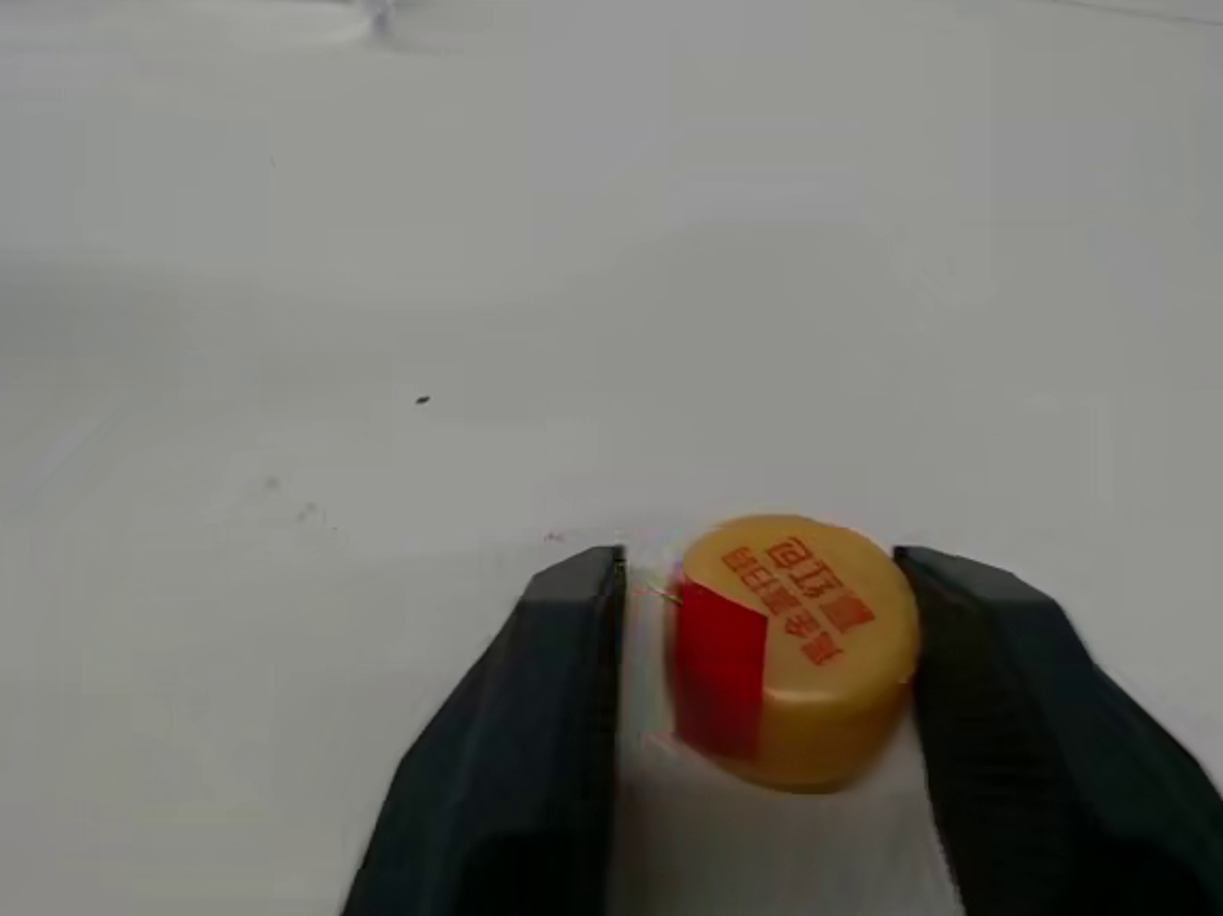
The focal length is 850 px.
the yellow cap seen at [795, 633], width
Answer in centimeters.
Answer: 2.6
